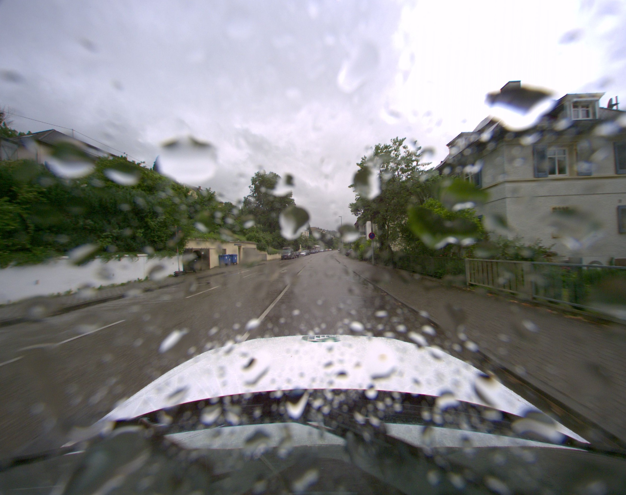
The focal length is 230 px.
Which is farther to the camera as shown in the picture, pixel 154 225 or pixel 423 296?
pixel 154 225

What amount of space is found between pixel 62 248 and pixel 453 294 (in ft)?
49.8

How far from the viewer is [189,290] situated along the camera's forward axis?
10484mm

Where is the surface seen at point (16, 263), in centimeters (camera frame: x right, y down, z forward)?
(-1057, 59, 823)

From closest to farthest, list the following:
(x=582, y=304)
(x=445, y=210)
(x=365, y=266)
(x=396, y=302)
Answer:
(x=582, y=304) → (x=396, y=302) → (x=445, y=210) → (x=365, y=266)

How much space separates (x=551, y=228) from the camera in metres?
10.8

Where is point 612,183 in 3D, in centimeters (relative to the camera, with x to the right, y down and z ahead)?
(1362, -287, 1081)

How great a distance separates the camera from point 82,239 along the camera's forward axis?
1076cm

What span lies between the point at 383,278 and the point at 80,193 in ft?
47.8

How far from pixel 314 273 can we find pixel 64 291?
1161 centimetres

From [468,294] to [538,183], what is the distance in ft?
27.4

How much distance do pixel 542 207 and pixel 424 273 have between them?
6.08 meters

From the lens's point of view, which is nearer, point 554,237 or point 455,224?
point 455,224

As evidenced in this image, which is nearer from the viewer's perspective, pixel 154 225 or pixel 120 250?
pixel 120 250

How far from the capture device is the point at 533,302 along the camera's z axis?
532 centimetres

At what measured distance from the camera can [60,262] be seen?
31.6 ft

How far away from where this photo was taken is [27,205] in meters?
8.81

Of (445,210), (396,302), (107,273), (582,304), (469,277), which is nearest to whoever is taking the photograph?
(582,304)

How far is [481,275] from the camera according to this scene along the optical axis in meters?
7.18

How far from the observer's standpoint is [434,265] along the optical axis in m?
9.99

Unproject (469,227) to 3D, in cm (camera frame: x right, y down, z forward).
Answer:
(594, -73, 912)

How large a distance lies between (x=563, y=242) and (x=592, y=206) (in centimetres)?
213

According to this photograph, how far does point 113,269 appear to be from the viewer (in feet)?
39.4
